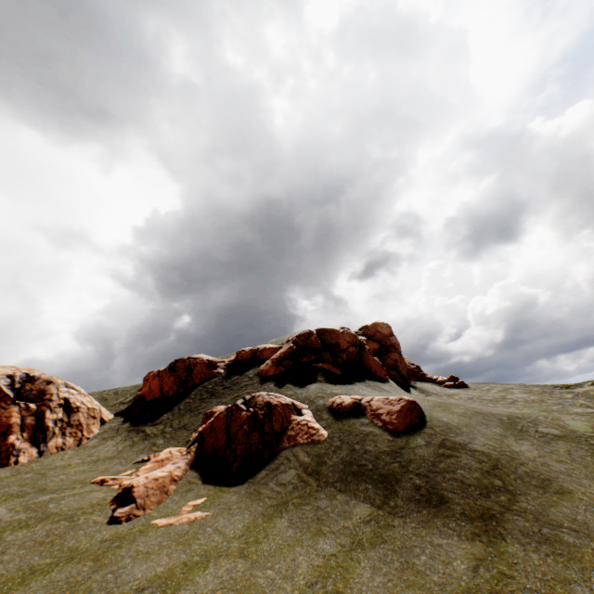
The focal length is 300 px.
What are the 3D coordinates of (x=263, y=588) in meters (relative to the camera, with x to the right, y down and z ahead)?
(-0.86, 7.45, 7.58)

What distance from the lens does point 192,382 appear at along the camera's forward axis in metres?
26.8

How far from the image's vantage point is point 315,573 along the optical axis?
8.05 m

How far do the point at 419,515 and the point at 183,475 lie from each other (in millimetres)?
10403

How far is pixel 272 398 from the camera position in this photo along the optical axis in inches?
686

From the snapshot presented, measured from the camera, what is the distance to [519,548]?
8250 mm

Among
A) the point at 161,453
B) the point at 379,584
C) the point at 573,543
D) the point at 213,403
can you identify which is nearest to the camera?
the point at 379,584

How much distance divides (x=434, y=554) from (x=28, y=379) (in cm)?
2584

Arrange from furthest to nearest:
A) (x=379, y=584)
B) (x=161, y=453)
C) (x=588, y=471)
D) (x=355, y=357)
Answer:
(x=355, y=357)
(x=161, y=453)
(x=588, y=471)
(x=379, y=584)

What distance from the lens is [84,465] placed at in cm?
1659

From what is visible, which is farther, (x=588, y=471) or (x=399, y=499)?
(x=588, y=471)

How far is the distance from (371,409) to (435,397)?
14.1 metres

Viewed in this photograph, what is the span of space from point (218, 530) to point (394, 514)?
6039mm

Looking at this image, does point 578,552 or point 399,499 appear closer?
point 578,552

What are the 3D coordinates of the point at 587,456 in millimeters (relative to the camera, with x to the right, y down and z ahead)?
(12833, 7043, 13141)

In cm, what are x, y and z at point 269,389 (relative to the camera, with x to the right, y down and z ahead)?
(-196, 663, 2131)

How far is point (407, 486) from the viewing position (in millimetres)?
10992

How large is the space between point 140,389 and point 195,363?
7436mm

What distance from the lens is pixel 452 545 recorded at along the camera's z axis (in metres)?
8.66

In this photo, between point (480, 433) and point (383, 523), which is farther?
point (480, 433)

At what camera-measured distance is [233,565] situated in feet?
27.7

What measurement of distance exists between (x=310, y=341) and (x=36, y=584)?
20.6 m

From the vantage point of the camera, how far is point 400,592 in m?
7.32
